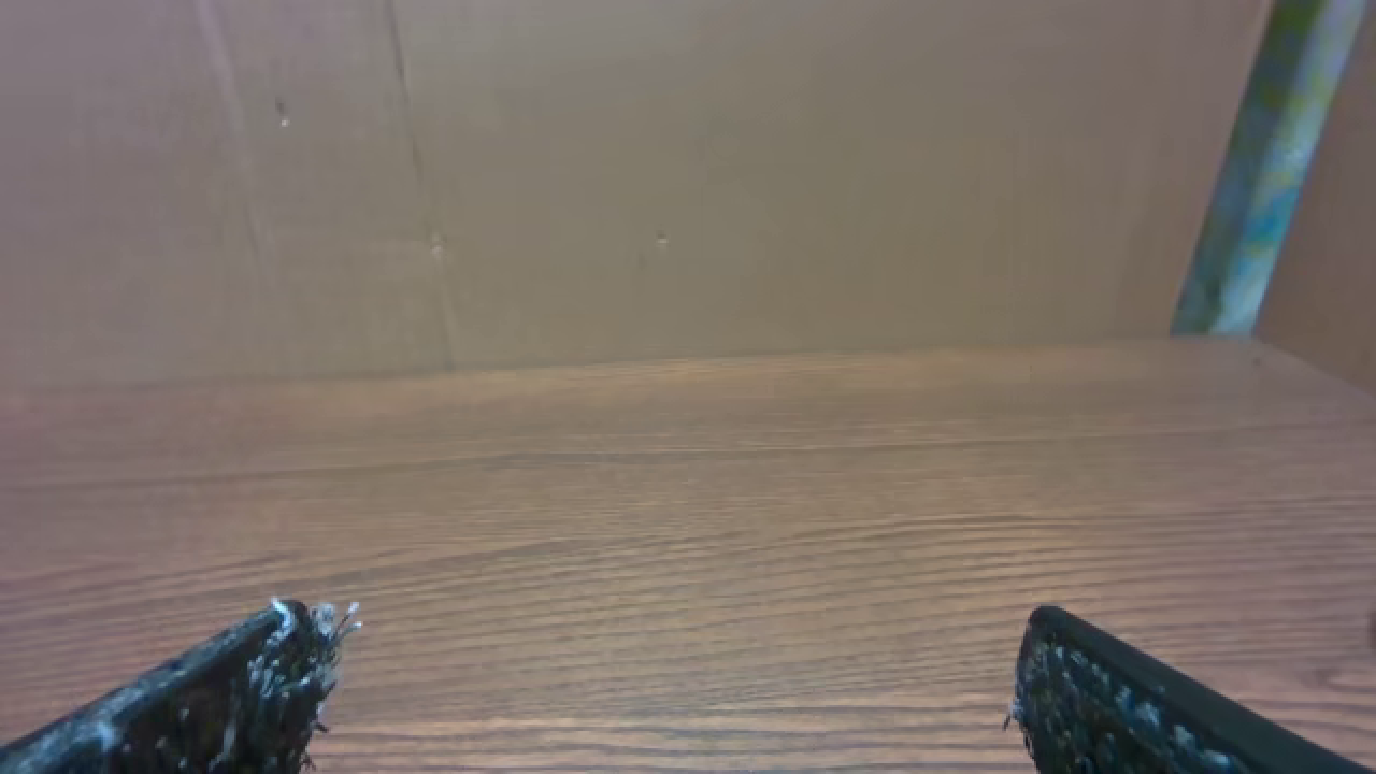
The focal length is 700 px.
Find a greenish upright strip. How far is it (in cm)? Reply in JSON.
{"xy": [1269, 149], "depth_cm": 57.6}
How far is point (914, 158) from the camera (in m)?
0.570
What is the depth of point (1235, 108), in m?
0.558
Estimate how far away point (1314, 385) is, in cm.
54.1
